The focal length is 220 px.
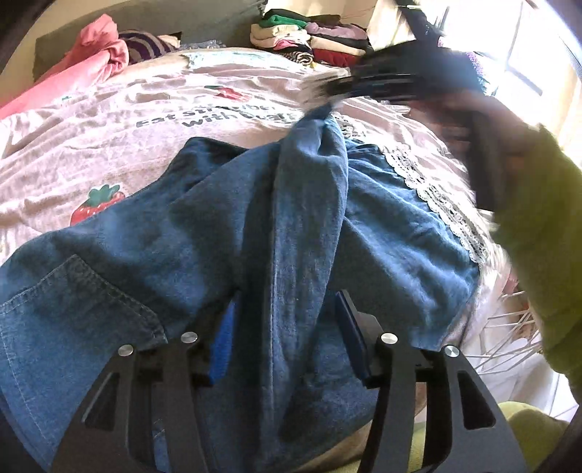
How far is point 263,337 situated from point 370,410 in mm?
80

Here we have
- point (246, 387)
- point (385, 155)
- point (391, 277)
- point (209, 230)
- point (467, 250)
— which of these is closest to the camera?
point (246, 387)

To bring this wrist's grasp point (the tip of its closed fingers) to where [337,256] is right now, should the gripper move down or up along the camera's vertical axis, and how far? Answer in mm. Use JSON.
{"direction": "up", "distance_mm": 25}

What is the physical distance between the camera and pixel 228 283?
0.110 m

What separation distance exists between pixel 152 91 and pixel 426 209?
0.471 meters

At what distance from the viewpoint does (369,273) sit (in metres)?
0.136

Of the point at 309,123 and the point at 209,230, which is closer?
the point at 209,230

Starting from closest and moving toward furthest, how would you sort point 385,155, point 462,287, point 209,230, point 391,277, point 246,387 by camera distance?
point 246,387
point 209,230
point 391,277
point 462,287
point 385,155

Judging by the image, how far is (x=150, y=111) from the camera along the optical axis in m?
0.231

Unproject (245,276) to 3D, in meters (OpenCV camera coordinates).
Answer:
(-0.022, 0.019, 0.113)

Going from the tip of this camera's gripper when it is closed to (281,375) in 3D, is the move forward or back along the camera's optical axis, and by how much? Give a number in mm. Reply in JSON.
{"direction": "back", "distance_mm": 38}

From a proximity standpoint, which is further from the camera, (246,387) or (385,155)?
(385,155)

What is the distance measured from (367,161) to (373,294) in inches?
6.35

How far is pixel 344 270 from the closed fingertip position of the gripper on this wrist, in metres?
0.038

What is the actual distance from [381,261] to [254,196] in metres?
0.092

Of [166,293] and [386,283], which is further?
[386,283]

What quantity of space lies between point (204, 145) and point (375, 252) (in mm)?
146

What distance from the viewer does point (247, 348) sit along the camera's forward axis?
10.0 centimetres

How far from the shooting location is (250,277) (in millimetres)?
113

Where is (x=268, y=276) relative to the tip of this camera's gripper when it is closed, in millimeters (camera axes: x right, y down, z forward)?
(-10, -17, -21)

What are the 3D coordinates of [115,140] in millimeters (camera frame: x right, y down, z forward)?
(-198, -114, 180)

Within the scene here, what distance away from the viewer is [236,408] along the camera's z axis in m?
0.082

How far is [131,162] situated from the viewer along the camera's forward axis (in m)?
0.165

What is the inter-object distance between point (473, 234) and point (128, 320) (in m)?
0.351

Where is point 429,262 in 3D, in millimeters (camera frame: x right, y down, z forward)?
(115, 19, 157)

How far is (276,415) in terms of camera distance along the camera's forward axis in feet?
0.274

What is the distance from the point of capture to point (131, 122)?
0.677 feet
